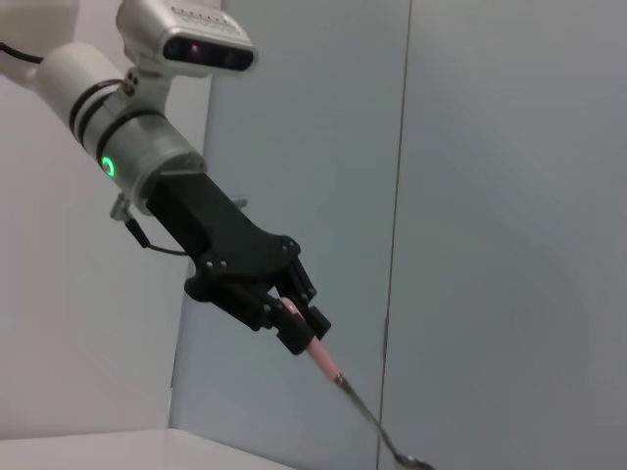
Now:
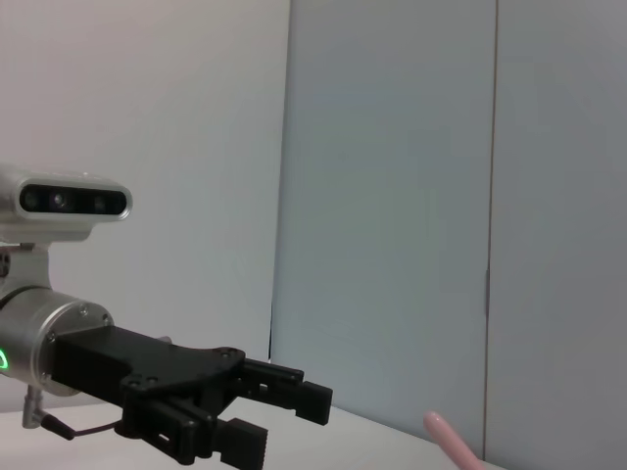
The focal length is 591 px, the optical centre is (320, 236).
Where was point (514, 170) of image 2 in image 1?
[413, 230]
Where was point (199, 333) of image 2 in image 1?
[100, 371]
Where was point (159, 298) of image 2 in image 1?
[62, 333]
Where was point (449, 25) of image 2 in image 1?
[361, 98]
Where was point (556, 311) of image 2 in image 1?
[444, 357]
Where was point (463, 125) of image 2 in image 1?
[371, 187]
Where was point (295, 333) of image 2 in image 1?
[199, 373]
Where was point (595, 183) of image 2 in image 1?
[479, 246]
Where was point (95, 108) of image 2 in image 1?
[14, 138]
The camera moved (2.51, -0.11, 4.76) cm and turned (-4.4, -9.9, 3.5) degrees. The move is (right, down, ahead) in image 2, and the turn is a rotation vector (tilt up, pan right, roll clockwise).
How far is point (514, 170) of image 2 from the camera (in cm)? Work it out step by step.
Same point in image 1: (413, 230)
Lens distortion: small
Corrected for the turn = (413, 230) rotated by (4.4, 9.9, -3.5) degrees = (520, 174)
Shift in x = 520 - 514 = 6 px, too small to triangulate
Depth ≈ 65.0 cm
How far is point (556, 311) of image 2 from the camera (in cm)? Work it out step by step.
Same point in image 1: (444, 357)
Lens distortion: small
Corrected for the turn = (444, 357) rotated by (4.4, 9.9, -3.5) degrees = (560, 304)
Shift in y = 304 - 311 = -7 px, too small to triangulate
Depth ≈ 59.9 cm
